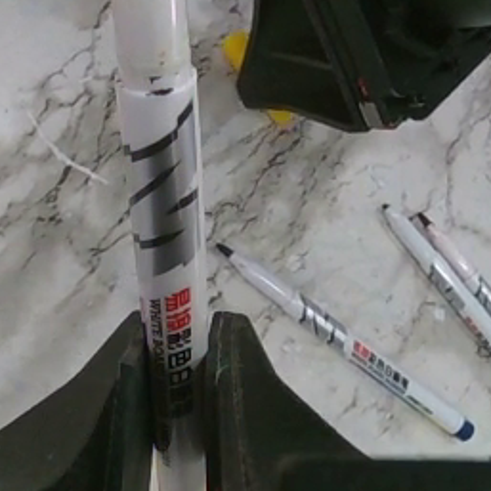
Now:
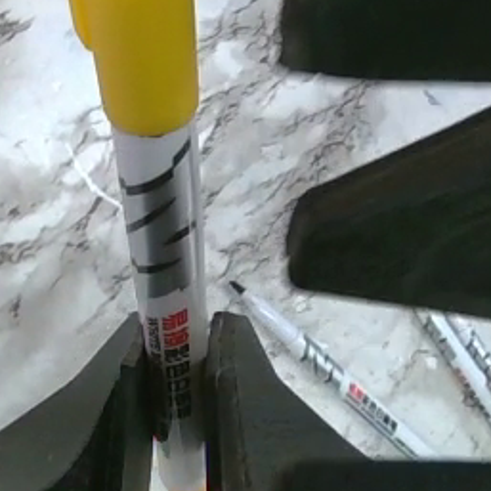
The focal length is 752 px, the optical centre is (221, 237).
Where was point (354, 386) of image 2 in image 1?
[359, 345]
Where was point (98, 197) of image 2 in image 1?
[67, 167]
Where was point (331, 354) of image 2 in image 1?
[331, 313]
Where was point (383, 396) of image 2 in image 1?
[390, 353]
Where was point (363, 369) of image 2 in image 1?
[368, 327]
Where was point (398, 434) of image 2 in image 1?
[410, 392]
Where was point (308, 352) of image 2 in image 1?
[306, 313]
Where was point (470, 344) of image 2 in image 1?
[479, 291]
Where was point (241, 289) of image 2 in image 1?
[229, 252]
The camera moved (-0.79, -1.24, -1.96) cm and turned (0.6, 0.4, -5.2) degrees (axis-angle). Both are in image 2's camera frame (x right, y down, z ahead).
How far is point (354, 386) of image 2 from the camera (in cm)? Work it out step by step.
Match in image 1: (359, 345)
Lens distortion: small
Without the rotation = (359, 345) rotated by (-0.6, -0.4, 5.2) degrees = (343, 365)
Disparity in y = 365 - 386 = -21 px
Pixels from centre = 365 - 237 = 128 px
Depth = (focal length * move down - pixels from centre * move ahead) / disparity = (752 * (-1.24) - 128 * (-1.96)) / (-21) = (-932.48 - (-250.88)) / (-21) = -681.6 / (-21) = 32.5 cm
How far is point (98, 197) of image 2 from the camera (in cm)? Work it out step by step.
Match in image 1: (67, 167)
Lens distortion: small
Without the rotation = (67, 167) rotated by (-0.6, -0.4, 5.2) degrees = (68, 161)
Disparity in y = 161 - 197 = -36 px
Pixels from centre = 161 - 237 = -76 px
Depth = (focal length * move down - pixels from centre * move ahead) / disparity = (752 * (-1.24) - (-76) * (-1.96)) / (-36) = (-932.48 - 148.96) / (-36) = -1081.44 / (-36) = 30.0 cm
